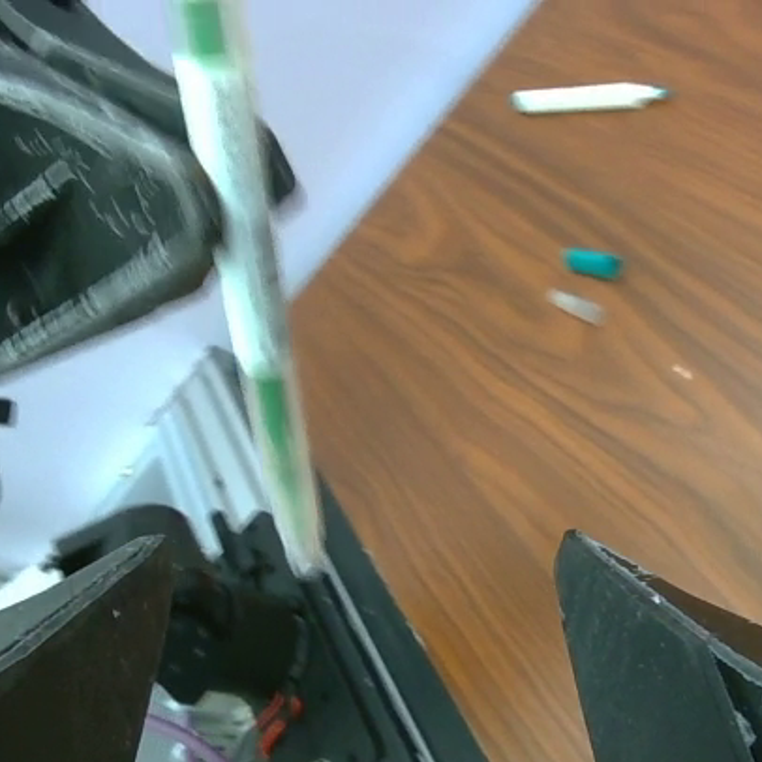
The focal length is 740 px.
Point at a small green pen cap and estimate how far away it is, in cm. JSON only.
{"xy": [584, 261], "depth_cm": 40.8}
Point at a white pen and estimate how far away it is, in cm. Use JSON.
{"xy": [588, 98], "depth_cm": 45.2}
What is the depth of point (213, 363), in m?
0.637
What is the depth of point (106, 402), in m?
0.640
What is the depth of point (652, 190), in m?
0.405
